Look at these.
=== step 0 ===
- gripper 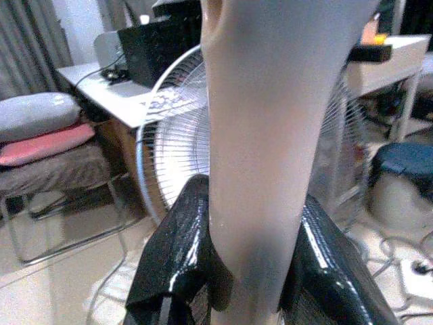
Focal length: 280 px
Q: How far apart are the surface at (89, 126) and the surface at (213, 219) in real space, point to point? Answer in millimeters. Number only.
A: 1256
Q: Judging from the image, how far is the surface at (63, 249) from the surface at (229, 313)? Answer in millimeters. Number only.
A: 1322
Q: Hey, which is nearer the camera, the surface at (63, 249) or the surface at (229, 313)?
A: surface at (229, 313)
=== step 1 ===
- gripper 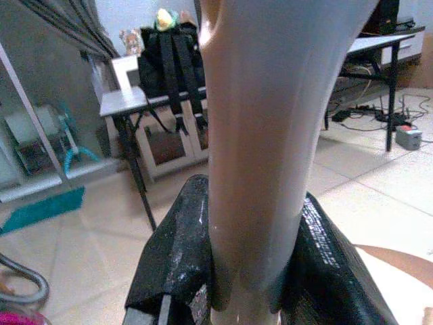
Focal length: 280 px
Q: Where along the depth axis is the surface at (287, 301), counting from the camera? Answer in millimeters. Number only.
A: 66
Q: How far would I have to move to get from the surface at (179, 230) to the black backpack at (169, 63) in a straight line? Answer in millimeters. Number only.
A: 955
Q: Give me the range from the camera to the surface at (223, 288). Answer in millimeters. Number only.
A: 65
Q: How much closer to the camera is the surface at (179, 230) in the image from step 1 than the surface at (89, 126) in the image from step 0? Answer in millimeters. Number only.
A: 1114
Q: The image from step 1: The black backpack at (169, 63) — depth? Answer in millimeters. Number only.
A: 937
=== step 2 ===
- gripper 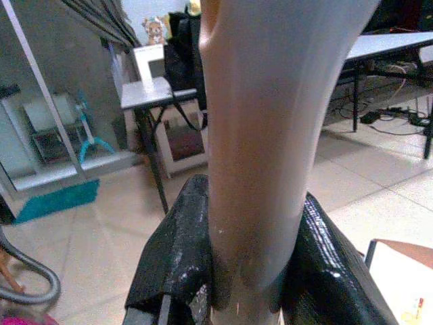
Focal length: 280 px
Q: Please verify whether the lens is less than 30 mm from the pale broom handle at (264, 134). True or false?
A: False
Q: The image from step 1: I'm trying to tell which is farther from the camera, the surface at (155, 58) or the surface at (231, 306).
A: surface at (155, 58)
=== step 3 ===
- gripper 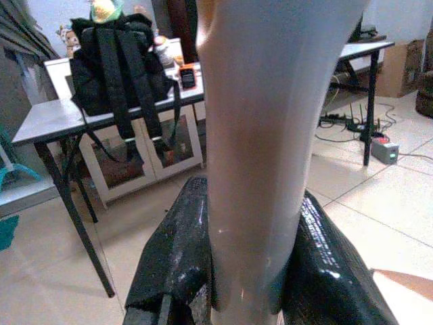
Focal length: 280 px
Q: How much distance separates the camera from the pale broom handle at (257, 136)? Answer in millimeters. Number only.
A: 51
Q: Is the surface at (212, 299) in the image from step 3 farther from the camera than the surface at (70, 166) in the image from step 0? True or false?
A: False
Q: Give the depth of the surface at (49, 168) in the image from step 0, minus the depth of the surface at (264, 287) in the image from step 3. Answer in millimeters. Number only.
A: 1007
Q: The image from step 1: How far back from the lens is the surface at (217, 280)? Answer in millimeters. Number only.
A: 66
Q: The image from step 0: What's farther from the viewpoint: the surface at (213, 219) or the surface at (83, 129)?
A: surface at (83, 129)
